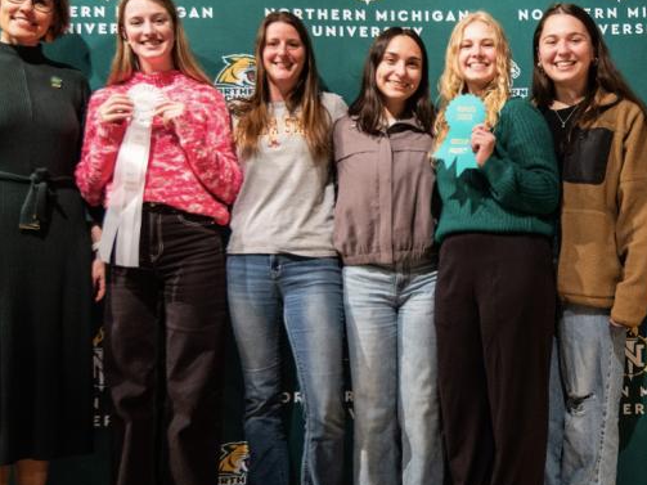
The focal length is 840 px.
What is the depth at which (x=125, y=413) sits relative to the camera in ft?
8.45

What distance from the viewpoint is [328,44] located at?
122 inches

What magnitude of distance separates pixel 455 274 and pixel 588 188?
510mm

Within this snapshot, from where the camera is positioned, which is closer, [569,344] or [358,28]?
[569,344]

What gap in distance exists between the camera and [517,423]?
2440mm

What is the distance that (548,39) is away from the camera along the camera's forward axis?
2.63 metres

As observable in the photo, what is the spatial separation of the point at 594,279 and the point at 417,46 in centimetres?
92

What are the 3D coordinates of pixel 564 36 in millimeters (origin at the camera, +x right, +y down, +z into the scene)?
(757, -647, 2590)

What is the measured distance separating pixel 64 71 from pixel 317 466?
4.97 ft

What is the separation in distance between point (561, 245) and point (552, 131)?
0.38 metres

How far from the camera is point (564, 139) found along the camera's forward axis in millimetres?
2630

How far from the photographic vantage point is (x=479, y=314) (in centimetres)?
247

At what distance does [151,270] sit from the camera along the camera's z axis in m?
2.60

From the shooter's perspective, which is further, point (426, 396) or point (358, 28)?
point (358, 28)

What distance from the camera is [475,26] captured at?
8.38 ft

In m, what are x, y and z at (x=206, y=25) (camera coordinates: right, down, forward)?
(-0.43, -0.81, 3.12)

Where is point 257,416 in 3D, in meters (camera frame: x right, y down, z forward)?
(-0.21, 0.56, 2.74)

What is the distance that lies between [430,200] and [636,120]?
0.69 metres

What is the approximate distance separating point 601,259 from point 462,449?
72 centimetres

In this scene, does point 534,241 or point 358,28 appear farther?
point 358,28

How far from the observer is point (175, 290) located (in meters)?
2.61
